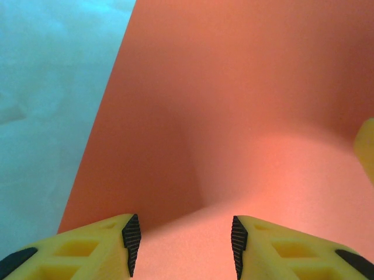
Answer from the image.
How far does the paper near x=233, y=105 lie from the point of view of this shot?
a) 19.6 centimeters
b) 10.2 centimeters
b
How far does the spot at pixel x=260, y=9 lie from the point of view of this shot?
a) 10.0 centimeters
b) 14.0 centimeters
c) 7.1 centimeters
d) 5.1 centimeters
a
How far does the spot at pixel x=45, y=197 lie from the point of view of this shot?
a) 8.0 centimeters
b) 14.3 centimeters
a
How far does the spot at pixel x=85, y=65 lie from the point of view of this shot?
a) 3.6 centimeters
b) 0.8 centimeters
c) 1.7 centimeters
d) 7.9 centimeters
d
